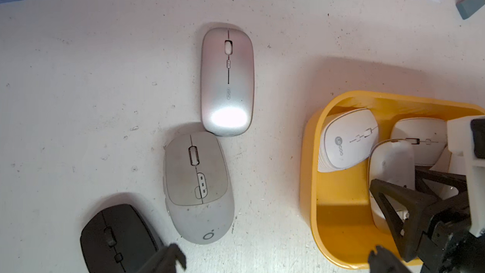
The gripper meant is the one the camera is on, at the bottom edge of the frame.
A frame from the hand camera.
from the fingertips, is the storage box at (335, 195) under 54 cm away -> Yes
from the fingertips, is the flipped mouse at (227, 56) under 9 cm away -> No
from the fingertips, is the white mouse at (199, 197) under 9 cm away -> No
